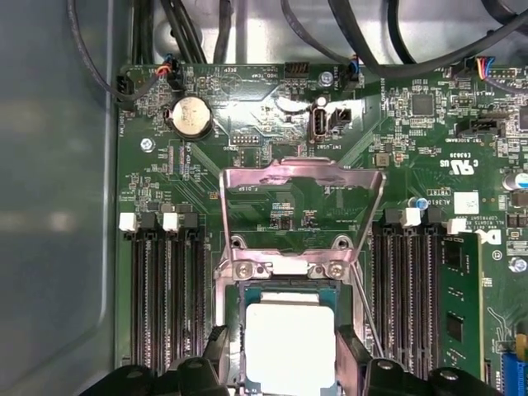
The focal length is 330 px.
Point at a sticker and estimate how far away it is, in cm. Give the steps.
Pixel: (464, 201)
Endpoints: (466, 192), (466, 214)
Span in the image = 214 - 192 = 22 px
True span ~ 1.1 cm
Distance from the camera = focal length * true span / span in the image = 330 * 1.1 / 22 = 16.5 cm
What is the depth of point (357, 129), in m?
0.174
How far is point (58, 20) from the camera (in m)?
0.125
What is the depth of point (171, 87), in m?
0.173
